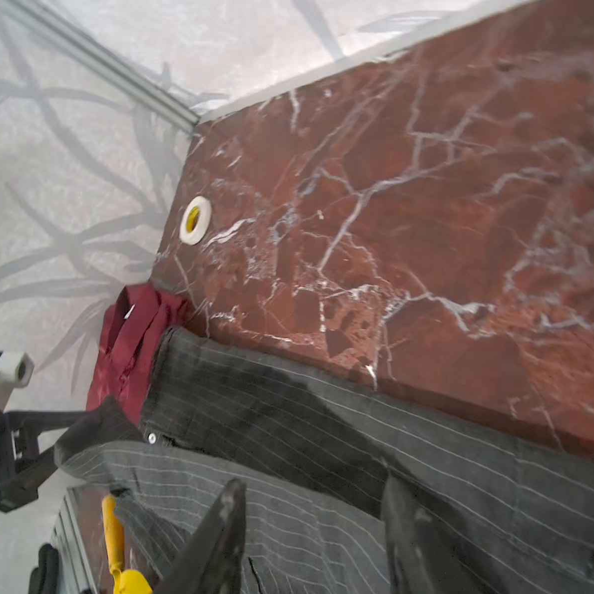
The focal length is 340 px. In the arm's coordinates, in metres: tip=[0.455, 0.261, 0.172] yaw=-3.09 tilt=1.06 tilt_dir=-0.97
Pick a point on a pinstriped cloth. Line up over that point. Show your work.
Pinstriped cloth: at (556, 527)
Where the gripper would land: (470, 466)
Gap right in the picture ~ 0.037 m
Gap up in the picture ~ -0.023 m
Picture right, in the arm's axes = (cos(yaw), sin(yaw)) = (cos(-3.09), sin(-3.09)) = (-0.999, -0.052)
Picture up, in the arm's axes = (-sin(yaw), cos(yaw)) = (0.052, -0.999)
Move = gap right * picture right + gap up * picture up = 0.037 * (-0.999, -0.052) + (-0.023) * (0.052, -0.999) = (-0.038, 0.021) m
Target = tip + move = (0.455, 0.261) + (-0.038, 0.021) = (0.417, 0.282) m
Distance to move = sqrt((-0.038)**2 + 0.021**2) = 0.043 m
Lined up already (within 0.02 m)? 0.043 >= 0.02, so no
